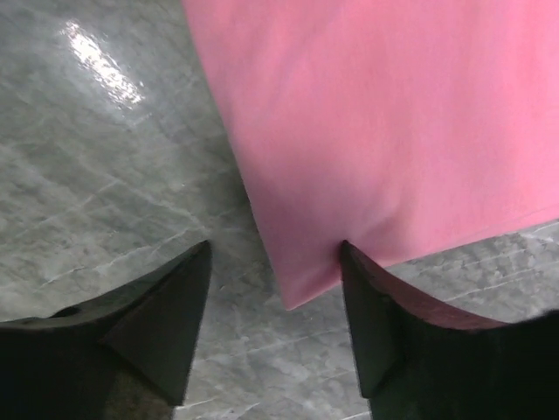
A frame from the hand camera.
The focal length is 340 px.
Of point [235, 183] and point [320, 25], which lies nearer to the camera? -> Point [320, 25]
